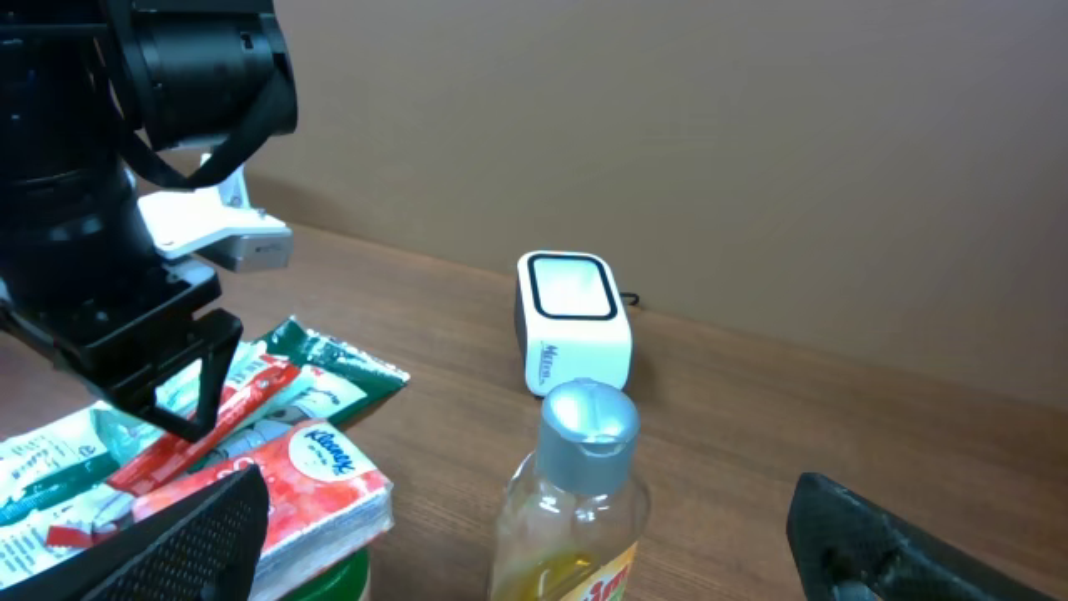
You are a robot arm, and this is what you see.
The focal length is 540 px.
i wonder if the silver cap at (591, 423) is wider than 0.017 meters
Yep.
